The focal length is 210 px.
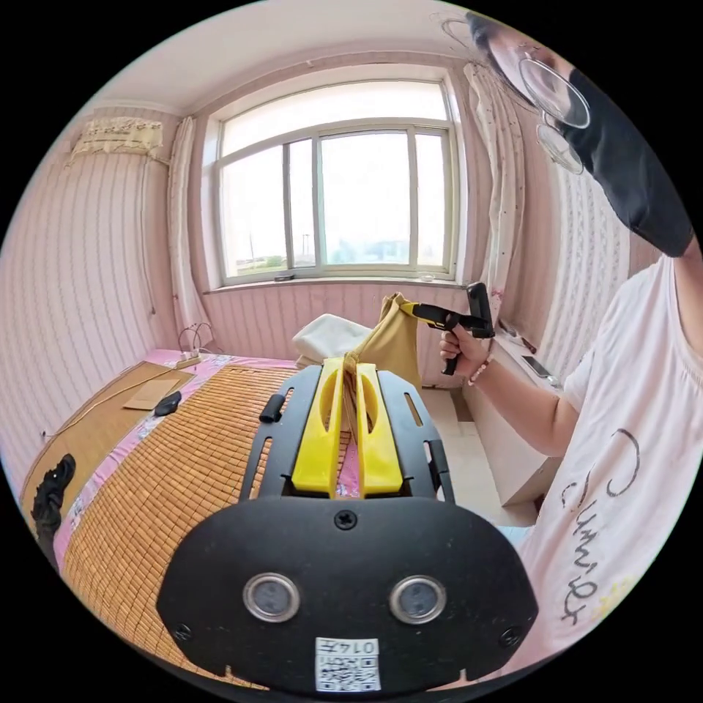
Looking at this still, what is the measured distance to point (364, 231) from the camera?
1403 mm

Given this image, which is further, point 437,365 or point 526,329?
point 437,365

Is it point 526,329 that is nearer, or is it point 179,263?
point 526,329

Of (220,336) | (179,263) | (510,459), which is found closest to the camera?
(510,459)

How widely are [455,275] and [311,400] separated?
5.148 ft

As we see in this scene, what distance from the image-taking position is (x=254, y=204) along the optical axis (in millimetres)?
1405

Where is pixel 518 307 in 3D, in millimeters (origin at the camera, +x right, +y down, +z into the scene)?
(1089, -342, 1090)

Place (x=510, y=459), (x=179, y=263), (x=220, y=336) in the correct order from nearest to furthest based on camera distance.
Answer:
(x=510, y=459), (x=179, y=263), (x=220, y=336)

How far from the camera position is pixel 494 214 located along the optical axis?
909mm

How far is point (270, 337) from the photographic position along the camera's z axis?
174.4 centimetres

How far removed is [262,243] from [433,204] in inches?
57.65

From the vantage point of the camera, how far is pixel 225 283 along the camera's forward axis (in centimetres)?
173.5

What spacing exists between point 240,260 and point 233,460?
1835mm

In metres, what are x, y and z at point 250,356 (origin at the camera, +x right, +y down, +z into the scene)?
(-1.022, -0.032, 1.882)

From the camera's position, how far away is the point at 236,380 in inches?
38.47

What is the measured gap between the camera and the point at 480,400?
1.301m

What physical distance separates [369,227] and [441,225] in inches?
21.81

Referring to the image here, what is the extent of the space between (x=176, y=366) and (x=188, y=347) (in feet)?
2.155

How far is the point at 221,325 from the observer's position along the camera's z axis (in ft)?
5.788

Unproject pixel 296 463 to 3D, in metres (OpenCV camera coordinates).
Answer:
(-0.021, 0.037, 0.066)

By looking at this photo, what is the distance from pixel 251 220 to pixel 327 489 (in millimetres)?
2133

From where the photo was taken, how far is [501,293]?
3.299 ft

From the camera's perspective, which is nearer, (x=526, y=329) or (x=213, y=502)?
(x=213, y=502)
